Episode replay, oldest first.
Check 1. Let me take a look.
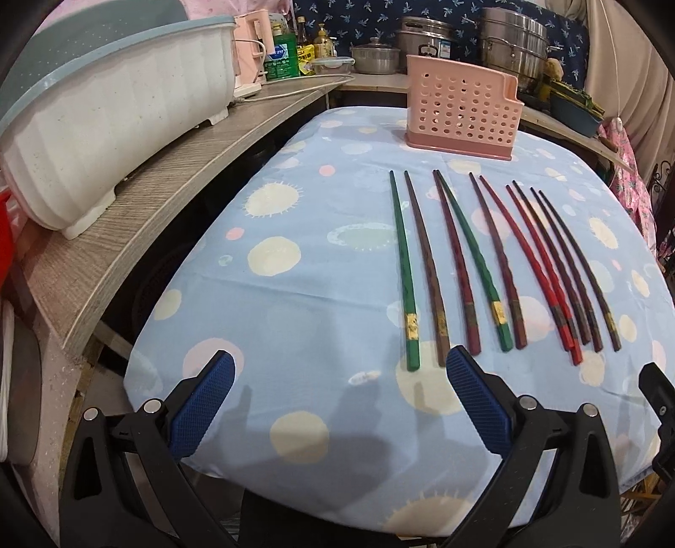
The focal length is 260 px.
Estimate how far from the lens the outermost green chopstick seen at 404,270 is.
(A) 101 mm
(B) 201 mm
B
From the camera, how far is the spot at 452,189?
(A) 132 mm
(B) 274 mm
B
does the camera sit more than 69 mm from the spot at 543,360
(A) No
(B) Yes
B
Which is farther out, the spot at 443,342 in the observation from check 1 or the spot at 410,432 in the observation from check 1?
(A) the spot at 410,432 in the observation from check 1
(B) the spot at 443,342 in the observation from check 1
B
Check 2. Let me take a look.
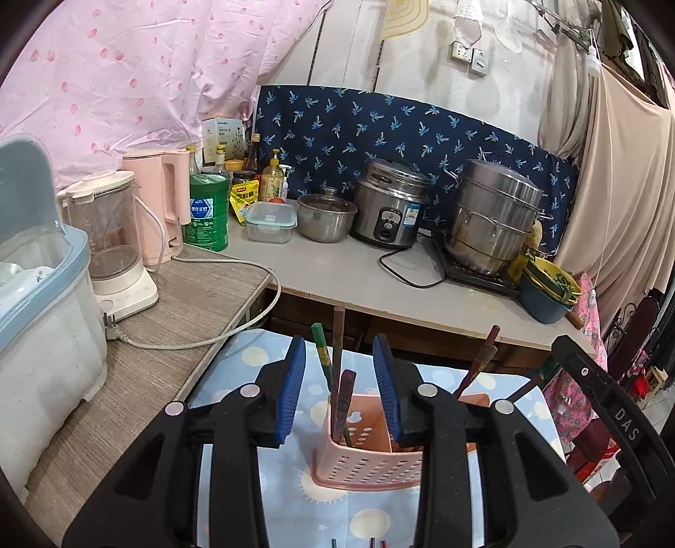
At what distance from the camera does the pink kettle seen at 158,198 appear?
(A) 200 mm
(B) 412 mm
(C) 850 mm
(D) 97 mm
B
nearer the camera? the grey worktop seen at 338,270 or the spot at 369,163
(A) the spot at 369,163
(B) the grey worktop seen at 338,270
B
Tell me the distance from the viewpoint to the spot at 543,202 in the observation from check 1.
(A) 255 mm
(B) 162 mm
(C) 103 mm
A
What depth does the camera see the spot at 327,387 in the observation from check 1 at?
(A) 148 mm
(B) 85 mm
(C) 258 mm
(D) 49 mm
A
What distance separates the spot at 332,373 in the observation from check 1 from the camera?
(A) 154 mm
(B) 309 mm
A
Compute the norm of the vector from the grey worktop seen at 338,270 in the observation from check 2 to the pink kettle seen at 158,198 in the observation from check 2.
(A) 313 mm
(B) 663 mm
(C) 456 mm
C
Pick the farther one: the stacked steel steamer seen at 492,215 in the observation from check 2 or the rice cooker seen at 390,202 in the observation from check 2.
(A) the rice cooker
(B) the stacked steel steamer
A
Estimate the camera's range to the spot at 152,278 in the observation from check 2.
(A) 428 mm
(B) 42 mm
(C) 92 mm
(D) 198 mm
A
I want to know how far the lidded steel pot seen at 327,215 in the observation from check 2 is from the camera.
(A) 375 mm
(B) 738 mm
B
